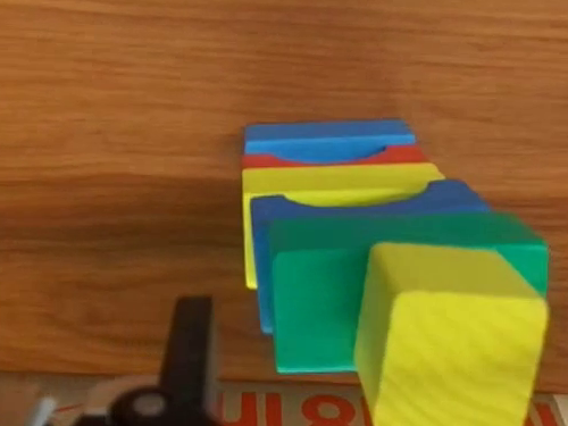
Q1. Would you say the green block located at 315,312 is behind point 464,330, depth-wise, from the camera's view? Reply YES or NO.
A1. YES

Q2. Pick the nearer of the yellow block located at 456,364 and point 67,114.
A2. yellow block located at 456,364

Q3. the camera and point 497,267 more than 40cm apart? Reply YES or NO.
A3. NO

